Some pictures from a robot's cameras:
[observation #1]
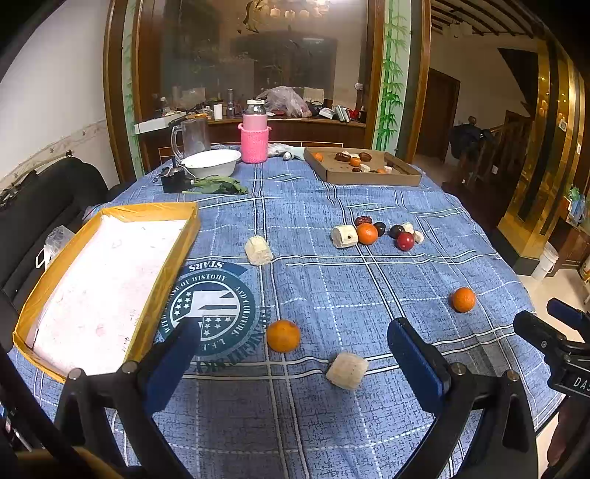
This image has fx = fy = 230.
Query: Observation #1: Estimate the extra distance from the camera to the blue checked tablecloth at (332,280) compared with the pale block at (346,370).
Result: Estimated 113 mm.
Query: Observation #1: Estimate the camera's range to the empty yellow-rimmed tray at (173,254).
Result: About 248 mm.
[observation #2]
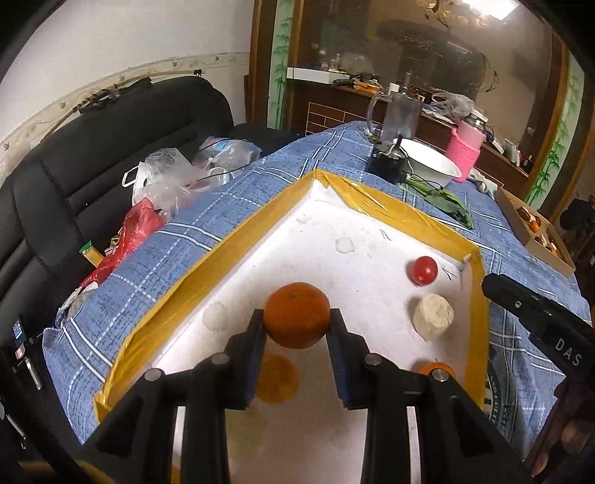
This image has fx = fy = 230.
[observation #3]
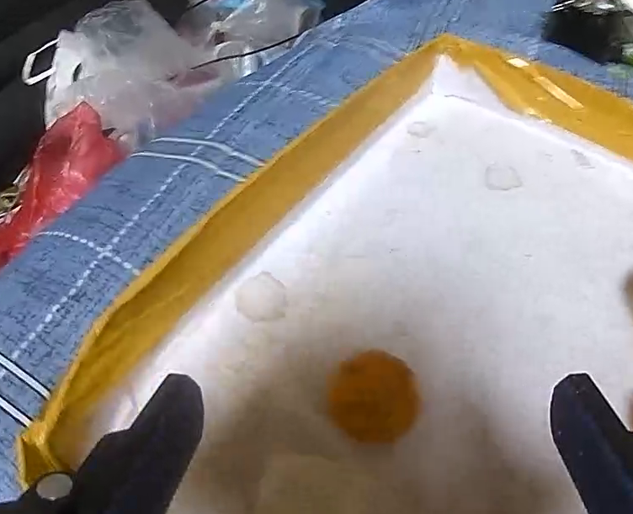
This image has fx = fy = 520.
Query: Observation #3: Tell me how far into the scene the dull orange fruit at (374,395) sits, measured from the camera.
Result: Depth: 161 mm.
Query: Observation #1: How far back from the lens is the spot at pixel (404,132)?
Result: Approximately 979 mm.
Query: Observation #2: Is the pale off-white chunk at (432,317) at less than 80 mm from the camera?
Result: nope
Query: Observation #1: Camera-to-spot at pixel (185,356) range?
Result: 84 mm.
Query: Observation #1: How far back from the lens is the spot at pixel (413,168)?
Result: The depth is 568 mm.
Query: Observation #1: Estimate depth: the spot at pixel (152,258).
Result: Roughly 290 mm.
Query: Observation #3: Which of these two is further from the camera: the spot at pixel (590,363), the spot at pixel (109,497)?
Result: The spot at pixel (590,363) is the more distant one.
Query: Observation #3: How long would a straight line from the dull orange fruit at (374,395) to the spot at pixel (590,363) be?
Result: Approximately 98 mm.
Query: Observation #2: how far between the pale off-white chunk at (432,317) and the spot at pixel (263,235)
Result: About 168 mm, straight-line.
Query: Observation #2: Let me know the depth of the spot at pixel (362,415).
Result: About 127 mm from the camera.
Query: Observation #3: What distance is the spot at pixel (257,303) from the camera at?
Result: Estimated at 212 mm.
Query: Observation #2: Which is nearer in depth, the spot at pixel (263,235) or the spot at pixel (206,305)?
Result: The spot at pixel (206,305), by the look of it.
